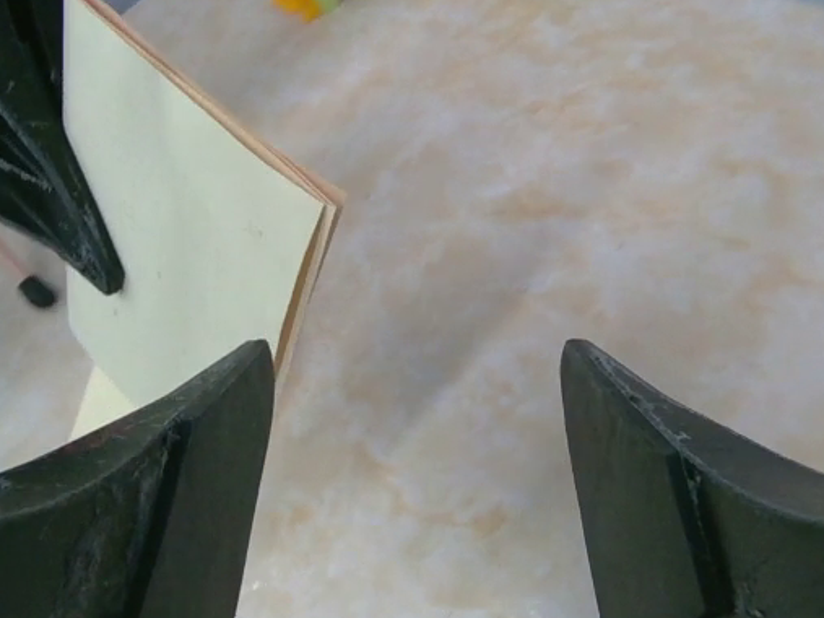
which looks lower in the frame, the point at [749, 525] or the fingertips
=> The point at [749, 525]
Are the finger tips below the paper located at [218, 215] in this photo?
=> Yes
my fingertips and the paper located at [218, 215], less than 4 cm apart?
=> No
